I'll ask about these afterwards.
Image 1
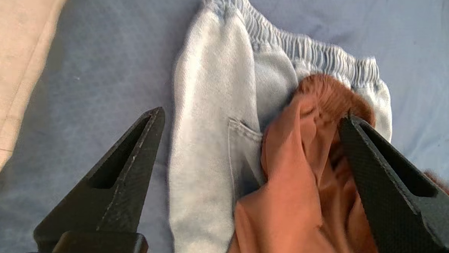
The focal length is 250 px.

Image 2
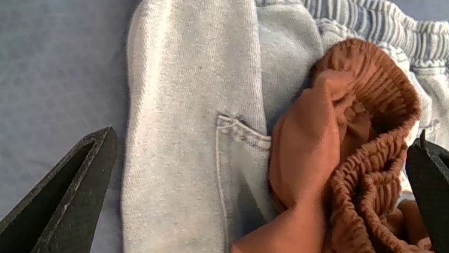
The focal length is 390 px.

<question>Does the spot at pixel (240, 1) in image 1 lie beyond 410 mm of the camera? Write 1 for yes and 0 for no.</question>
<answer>0</answer>
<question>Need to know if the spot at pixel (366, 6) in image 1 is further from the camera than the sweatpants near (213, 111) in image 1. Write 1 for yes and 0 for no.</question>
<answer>1</answer>
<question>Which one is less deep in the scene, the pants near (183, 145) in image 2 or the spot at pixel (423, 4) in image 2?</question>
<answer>It looks like the pants near (183, 145) in image 2 is nearer.</answer>
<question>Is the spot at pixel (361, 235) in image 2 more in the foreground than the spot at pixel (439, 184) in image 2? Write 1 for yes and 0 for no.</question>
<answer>0</answer>
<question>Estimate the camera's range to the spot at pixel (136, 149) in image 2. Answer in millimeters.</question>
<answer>It's 228 mm away.</answer>
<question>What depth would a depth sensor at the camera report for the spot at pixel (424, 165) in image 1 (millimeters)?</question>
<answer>About 584 mm from the camera.</answer>
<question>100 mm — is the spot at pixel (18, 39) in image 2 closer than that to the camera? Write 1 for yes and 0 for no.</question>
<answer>0</answer>
